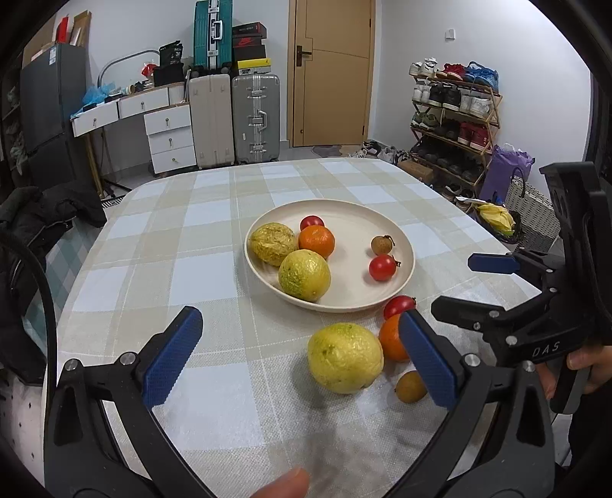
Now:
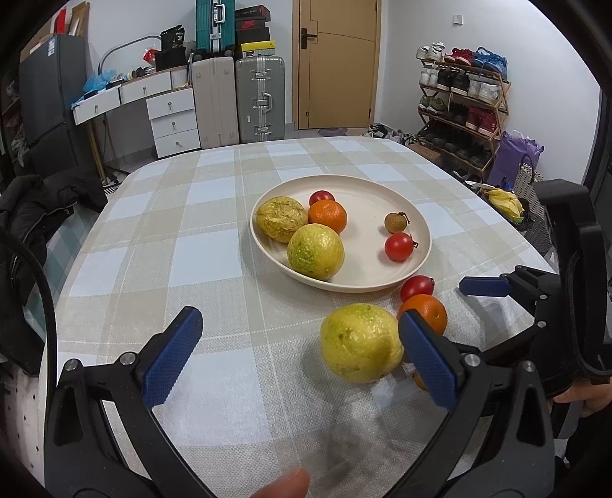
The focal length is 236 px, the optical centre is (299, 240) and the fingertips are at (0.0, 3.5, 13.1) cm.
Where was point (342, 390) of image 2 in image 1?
[328, 400]
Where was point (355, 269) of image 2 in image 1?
[341, 290]
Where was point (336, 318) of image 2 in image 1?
[321, 336]
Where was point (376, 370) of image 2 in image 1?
[356, 382]
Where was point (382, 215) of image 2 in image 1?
[369, 237]
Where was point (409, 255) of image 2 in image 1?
[392, 275]
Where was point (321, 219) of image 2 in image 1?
[311, 244]
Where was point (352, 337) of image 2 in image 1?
[335, 352]
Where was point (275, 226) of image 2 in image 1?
[268, 251]
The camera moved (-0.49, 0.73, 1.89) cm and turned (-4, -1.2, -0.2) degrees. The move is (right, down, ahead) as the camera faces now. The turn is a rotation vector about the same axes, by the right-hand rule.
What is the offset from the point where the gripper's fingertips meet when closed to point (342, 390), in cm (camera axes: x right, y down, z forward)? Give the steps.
Match in image 1: (328, 400)
Lens distortion: too large to triangulate
Depth by eye: about 14.1 cm
Right of the camera: about 3.0 cm
Down from the camera: about 10.6 cm
Offset = (right, down, depth) - fingertips = (3.0, 10.6, 14.1) - (0.0, 3.5, 13.1) = (3.0, 7.1, 1.0) cm
Between the fingers? no
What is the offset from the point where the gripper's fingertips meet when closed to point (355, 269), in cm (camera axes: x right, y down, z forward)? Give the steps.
Match in image 1: (341, 290)
Lens distortion: too large to triangulate
Depth by eye: about 22.4 cm
Right of the camera = (x - centre x) * depth / focal length = (355 - 299) * 22.4 / 236 = 5.3 cm
Down from the camera = (y - centre y) * depth / focal length = (269 - 240) * 22.4 / 236 = 2.8 cm
Offset = (right, down, depth) - fingertips = (5.3, 2.8, 22.4) - (0.0, 3.5, 13.1) = (5.3, -0.7, 9.3) cm
Between the fingers? no
